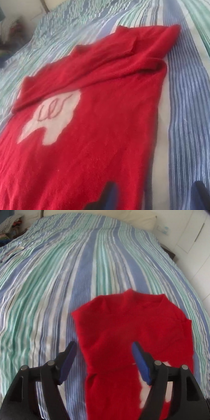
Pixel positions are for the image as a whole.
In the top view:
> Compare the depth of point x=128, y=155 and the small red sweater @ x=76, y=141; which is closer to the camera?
point x=128, y=155
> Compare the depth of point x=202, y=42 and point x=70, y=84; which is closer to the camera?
point x=202, y=42
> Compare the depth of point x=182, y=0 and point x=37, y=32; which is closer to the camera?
point x=182, y=0
